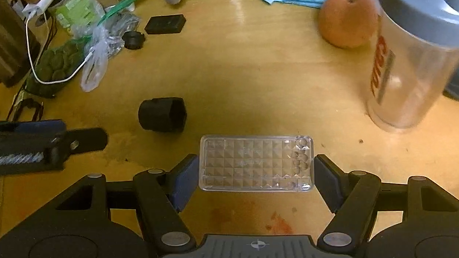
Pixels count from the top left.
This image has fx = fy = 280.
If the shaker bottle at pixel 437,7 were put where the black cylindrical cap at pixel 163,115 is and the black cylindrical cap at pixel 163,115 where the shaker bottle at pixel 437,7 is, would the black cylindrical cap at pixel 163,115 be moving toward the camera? yes
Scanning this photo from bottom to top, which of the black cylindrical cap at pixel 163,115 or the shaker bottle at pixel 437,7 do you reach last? the shaker bottle
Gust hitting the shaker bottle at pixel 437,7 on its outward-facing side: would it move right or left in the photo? left
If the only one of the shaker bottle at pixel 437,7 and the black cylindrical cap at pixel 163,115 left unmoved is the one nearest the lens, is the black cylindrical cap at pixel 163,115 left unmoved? no
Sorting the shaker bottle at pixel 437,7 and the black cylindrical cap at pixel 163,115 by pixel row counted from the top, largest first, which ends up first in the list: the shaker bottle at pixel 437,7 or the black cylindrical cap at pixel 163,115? the black cylindrical cap
